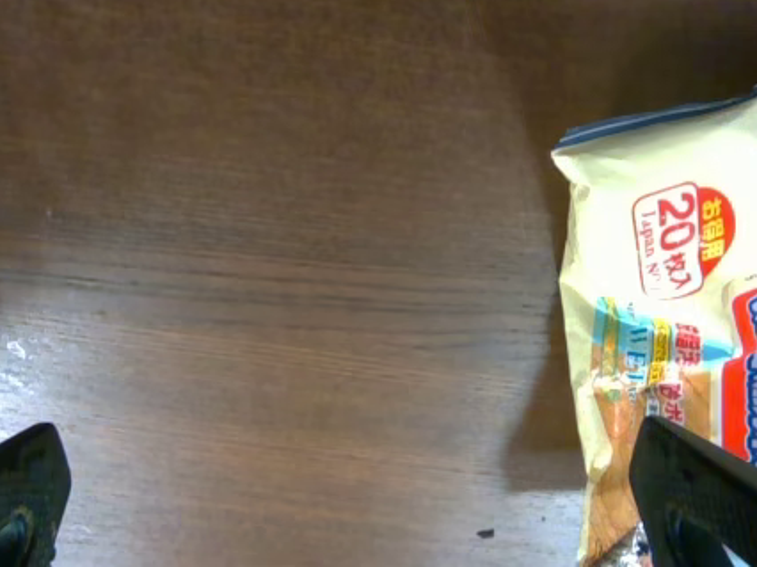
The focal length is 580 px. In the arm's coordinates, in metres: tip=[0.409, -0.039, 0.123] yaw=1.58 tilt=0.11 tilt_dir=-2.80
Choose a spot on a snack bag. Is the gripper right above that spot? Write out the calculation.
Snack bag: at (740, 267)
Where the gripper would land: (364, 217)
Error right in the picture ~ 0.126 m
Error up in the picture ~ -0.006 m
Picture right, in the arm's axes = (cos(yaw), sin(yaw)) = (cos(1.58), sin(1.58)) = (-0.009, 1.000)
Picture up, in the arm's axes = (-sin(yaw), cos(yaw)) = (-1.000, -0.009)
Move = error right * picture right + error up * picture up = 0.126 * (-0.009, 1.000) + (-0.006) * (-1.000, -0.009) = (0.005, 0.126) m
Goal = tip + move = (0.409, -0.039) + (0.005, 0.126) = (0.414, 0.087) m
Length of the move = sqrt(0.005**2 + 0.126**2) = 0.126 m
Lined up (within 0.02 m)? 0.126 >= 0.02, so no
